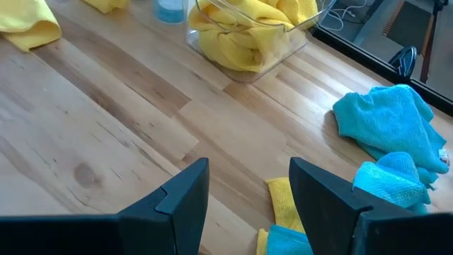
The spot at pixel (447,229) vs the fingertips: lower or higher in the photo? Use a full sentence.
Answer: In the photo, the spot at pixel (447,229) appears lower than the fingertips.
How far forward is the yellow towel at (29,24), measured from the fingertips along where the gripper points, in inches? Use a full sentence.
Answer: Depth-wise, along the approach, the yellow towel at (29,24) lies in front of the fingers by 9.3 inches.
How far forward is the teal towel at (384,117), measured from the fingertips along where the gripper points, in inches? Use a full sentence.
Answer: Moving straight along its axis, the tool tip reaches the level of the teal towel at (384,117) after 8.8 inches.
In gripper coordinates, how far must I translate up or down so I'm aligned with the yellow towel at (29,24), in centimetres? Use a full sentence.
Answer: The up/down move of the end effector in its own frame that lines it up with the yellow towel at (29,24) is 7.8 centimetres up.
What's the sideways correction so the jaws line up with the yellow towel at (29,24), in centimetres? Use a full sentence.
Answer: The side-to-side move that centers the gripper on the yellow towel at (29,24) is 28.2 centimetres left.
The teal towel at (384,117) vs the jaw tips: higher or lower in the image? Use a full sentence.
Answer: The teal towel at (384,117) is higher in the image.
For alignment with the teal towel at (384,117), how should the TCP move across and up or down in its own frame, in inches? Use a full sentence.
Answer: The sideways and vertical offset from the gripper's axis to the teal towel at (384,117) is 8.4 inches right and 1.9 inches down.
